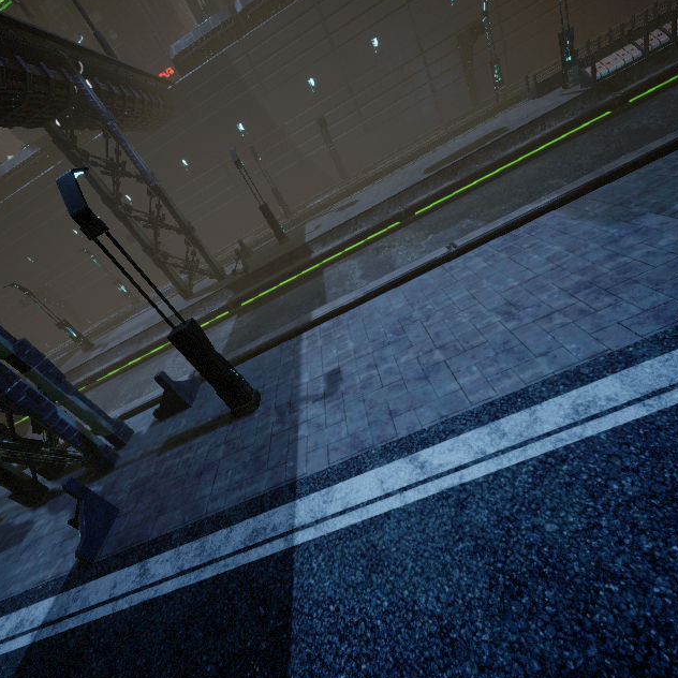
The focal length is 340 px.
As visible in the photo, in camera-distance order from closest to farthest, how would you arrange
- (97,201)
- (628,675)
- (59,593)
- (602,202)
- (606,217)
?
(628,675), (59,593), (606,217), (602,202), (97,201)

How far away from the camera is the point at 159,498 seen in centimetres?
714

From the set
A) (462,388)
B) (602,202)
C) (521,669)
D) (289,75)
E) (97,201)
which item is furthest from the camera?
(97,201)

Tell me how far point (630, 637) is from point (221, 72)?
34482 mm

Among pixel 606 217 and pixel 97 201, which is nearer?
pixel 606 217

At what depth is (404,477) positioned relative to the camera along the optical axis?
487 centimetres

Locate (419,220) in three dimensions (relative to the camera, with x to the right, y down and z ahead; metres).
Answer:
(3.83, -5.60, 16.24)

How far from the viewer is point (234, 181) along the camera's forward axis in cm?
3037

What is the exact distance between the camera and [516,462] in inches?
170

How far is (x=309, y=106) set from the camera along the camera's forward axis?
1104 inches

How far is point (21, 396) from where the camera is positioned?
7699 mm

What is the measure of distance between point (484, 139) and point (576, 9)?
1945 centimetres

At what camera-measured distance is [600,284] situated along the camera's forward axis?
602 cm

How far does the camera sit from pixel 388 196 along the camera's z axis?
58.9 ft

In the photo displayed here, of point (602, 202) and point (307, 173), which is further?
point (307, 173)

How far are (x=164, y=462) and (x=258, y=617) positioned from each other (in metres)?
4.93

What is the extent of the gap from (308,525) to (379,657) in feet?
6.02

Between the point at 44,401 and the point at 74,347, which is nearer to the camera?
the point at 44,401

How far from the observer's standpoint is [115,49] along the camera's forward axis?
32556mm

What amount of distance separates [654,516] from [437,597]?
227 centimetres

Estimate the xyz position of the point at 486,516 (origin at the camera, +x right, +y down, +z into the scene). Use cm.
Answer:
(172, 207, 399)

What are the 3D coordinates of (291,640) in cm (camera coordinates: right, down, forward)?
(-55, 346, 393)

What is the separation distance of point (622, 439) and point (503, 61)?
34.4m
